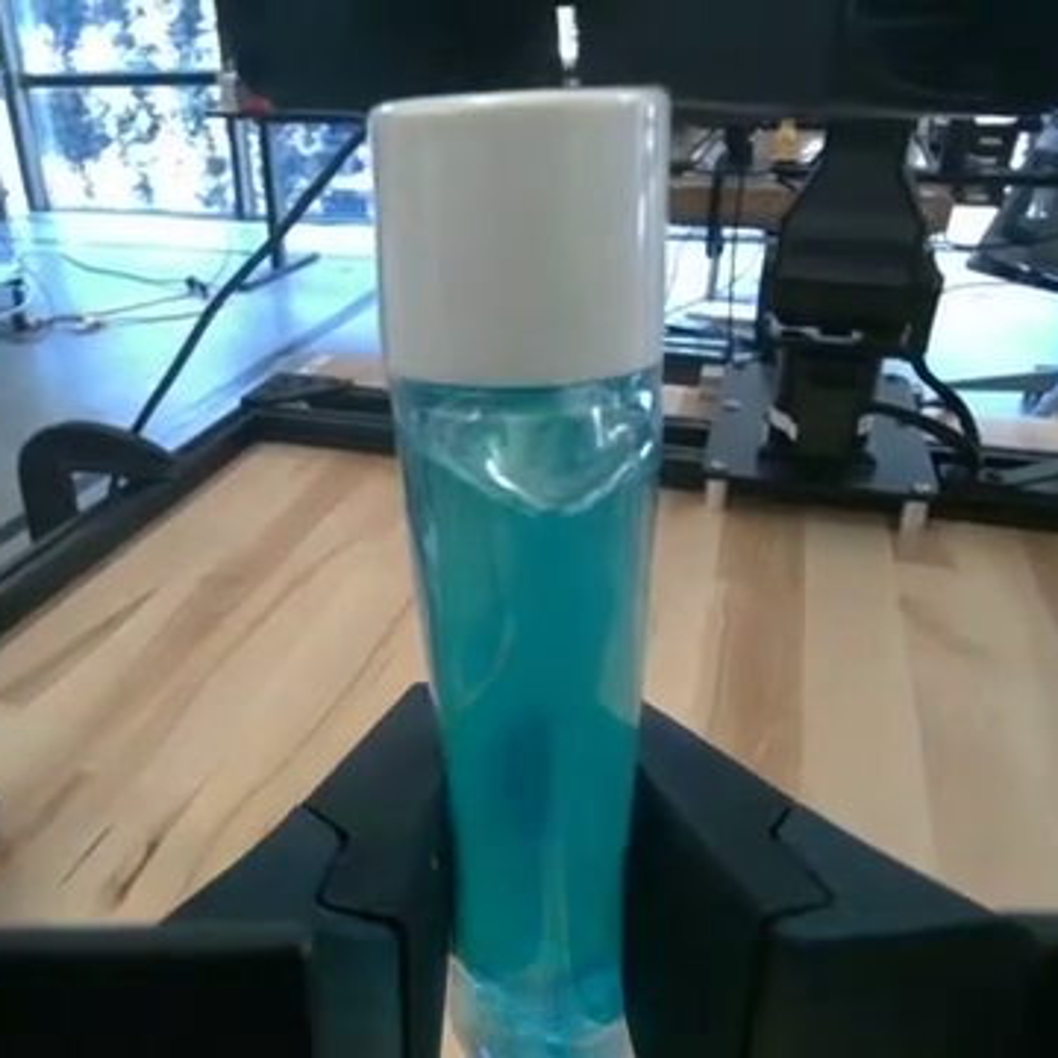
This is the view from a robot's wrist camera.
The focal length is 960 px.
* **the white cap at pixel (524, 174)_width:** 19 millimetres
